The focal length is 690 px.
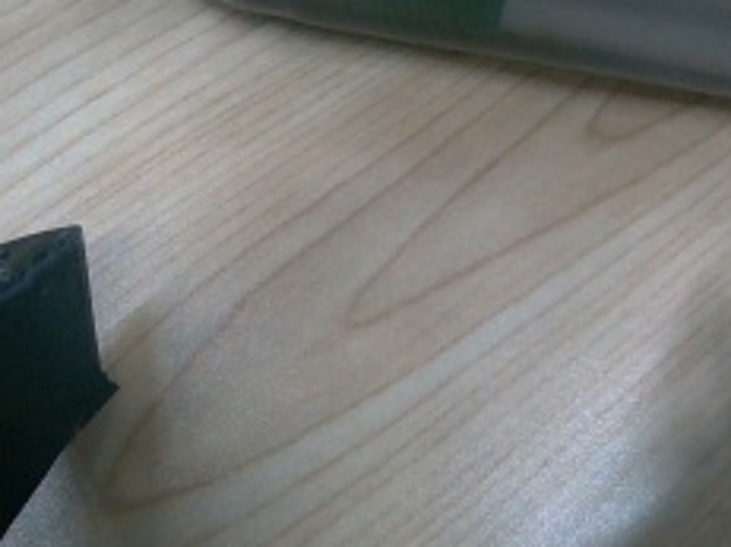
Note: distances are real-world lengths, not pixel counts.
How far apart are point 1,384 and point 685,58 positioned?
0.103 metres

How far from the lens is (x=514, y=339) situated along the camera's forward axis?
10.3cm

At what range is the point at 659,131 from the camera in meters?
0.116

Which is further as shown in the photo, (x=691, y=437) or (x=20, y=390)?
(x=691, y=437)

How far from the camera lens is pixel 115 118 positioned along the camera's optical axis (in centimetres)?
11.5

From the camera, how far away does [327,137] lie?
0.115 m

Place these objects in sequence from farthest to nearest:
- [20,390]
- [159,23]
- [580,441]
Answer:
[159,23]
[580,441]
[20,390]

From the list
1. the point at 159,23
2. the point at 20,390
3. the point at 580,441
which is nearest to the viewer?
the point at 20,390

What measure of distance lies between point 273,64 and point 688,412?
0.087 meters

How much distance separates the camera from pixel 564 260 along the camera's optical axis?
108mm

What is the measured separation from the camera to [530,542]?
0.307 feet

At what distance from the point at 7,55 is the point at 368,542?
0.334 feet

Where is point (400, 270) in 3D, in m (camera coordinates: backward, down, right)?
(-0.107, -0.001, 0.005)

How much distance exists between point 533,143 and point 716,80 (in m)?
0.031

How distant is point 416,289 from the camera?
0.106m

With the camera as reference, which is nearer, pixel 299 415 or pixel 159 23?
pixel 299 415

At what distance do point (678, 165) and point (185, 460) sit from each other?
3.57 inches

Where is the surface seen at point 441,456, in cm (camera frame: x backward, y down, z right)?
(-9.7, 2.5, 1.1)

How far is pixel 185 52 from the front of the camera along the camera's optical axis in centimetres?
12.1

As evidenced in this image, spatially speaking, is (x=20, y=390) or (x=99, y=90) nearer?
(x=20, y=390)

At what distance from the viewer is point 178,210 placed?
110 mm

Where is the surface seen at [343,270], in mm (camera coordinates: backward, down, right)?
(-106, -1, -3)

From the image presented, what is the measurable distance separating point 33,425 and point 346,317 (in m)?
0.046
